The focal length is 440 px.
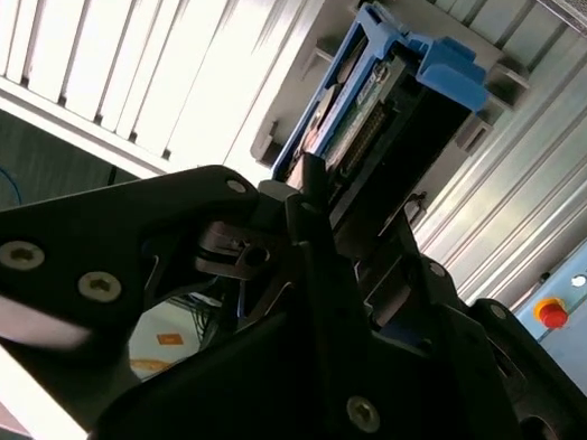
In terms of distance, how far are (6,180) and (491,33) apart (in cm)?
156.4

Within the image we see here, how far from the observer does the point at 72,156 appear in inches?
56.07

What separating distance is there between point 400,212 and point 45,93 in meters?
0.466

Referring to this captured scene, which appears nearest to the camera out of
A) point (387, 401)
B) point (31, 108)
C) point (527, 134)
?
point (387, 401)

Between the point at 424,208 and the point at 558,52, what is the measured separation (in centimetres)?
19.7

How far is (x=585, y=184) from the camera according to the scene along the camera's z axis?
0.477 metres

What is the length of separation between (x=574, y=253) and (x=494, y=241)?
0.086 meters

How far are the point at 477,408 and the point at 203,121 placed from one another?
44.8 centimetres

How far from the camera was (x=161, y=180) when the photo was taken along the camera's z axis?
0.101m

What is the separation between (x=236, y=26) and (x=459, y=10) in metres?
0.209

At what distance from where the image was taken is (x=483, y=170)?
0.480 meters

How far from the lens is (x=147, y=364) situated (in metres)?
1.680

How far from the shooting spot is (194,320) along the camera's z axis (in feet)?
5.053

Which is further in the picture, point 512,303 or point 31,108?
point 512,303

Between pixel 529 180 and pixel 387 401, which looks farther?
pixel 529 180

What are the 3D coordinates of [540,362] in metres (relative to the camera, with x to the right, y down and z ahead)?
(0.060, 0.035, 0.104)

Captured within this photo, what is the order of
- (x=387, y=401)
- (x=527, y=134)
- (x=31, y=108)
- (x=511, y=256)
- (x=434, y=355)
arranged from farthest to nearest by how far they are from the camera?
1. (x=511, y=256)
2. (x=31, y=108)
3. (x=527, y=134)
4. (x=434, y=355)
5. (x=387, y=401)

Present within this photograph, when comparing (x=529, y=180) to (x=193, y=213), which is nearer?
(x=193, y=213)

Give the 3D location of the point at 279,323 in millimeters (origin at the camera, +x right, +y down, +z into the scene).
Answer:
(-3, 20, 84)

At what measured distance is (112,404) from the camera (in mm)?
61

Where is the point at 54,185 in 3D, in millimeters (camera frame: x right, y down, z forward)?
(-784, -113, 1484)

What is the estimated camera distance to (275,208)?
0.118 metres

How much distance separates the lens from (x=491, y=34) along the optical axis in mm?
413
